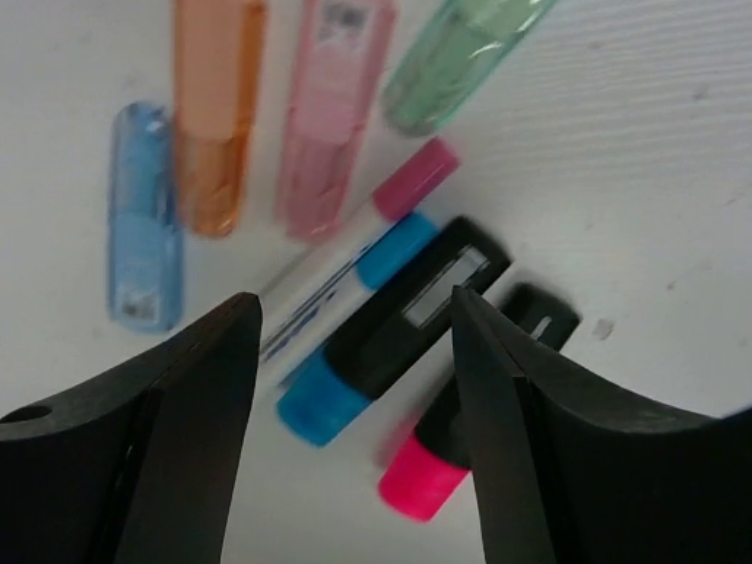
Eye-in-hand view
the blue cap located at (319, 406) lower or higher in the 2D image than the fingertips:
lower
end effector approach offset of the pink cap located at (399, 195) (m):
0.050
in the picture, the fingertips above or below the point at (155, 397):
above
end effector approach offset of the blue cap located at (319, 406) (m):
0.005
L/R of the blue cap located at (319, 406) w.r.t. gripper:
left
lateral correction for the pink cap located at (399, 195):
right
